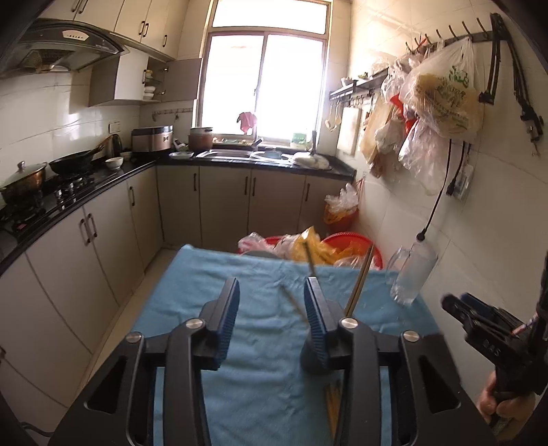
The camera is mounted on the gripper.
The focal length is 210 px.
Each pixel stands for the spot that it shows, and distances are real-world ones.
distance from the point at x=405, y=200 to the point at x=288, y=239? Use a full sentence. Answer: From the point at x=405, y=200 to the point at x=288, y=239 it is 0.561 m.
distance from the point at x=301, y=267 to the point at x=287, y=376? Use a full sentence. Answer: From the point at x=301, y=267 to the point at x=287, y=376 it is 0.318 m.
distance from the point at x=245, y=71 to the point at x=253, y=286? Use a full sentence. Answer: From the point at x=245, y=71 to the point at x=253, y=286 it is 1.960 m.
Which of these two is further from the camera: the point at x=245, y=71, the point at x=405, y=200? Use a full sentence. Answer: Given the point at x=245, y=71 and the point at x=405, y=200, the farther one from the lens is the point at x=245, y=71.
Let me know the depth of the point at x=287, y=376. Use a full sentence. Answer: From the viewpoint of this photo, the point at x=287, y=376 is 0.296 m away.
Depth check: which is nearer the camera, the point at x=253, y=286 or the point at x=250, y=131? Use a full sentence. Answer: Depth-wise, of the point at x=253, y=286 and the point at x=250, y=131, the nearer is the point at x=253, y=286.
